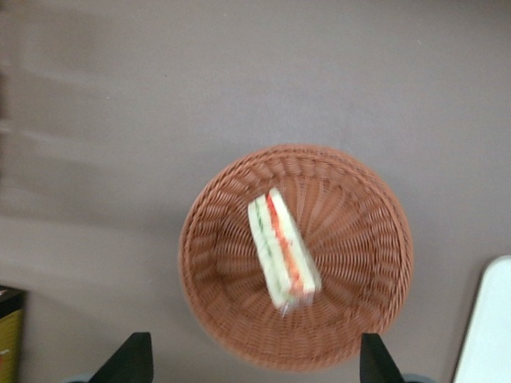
**In this wrist-cam shot, is the basket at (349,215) on the left or the right side of the fingers?**
right

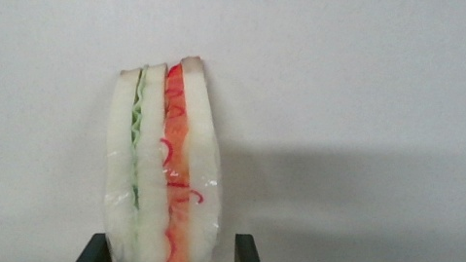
**In this wrist-cam shot, is the tray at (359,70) on the left or the right side of the fingers?**
right

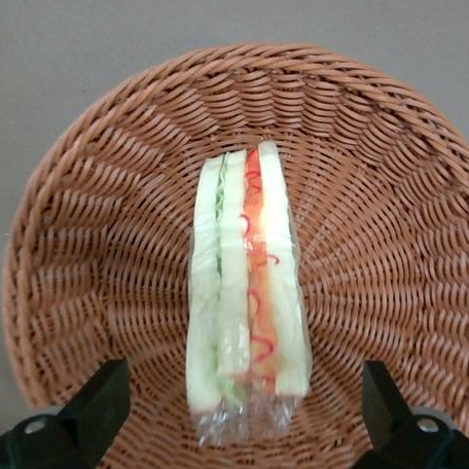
**In this wrist-cam shot, is the basket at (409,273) on the left or the right side of the fingers?**
right

